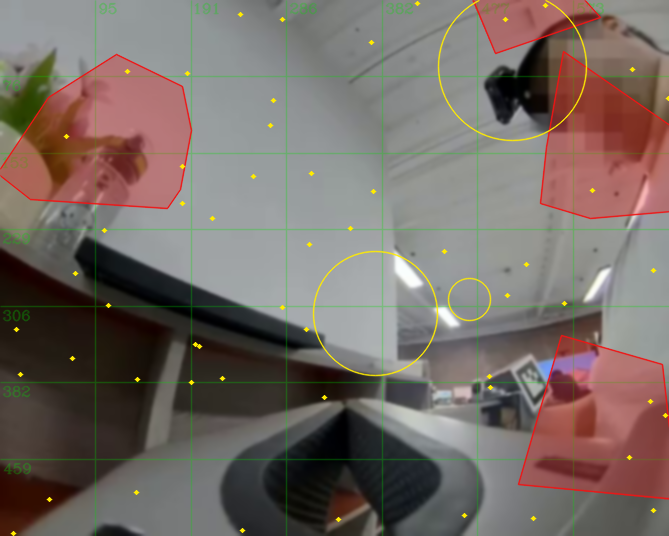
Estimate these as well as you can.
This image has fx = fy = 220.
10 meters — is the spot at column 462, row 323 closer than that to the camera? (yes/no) yes
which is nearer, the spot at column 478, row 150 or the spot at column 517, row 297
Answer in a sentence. The spot at column 478, row 150 is the nearer one.
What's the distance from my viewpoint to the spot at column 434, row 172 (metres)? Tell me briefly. Depth: 1.7 meters.
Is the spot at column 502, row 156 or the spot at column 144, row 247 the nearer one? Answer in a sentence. I'd say the spot at column 144, row 247.
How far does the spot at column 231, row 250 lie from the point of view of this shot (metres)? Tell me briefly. 0.3 meters, roughly.
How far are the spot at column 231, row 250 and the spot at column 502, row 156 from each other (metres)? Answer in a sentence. It comes to 2.1 meters.
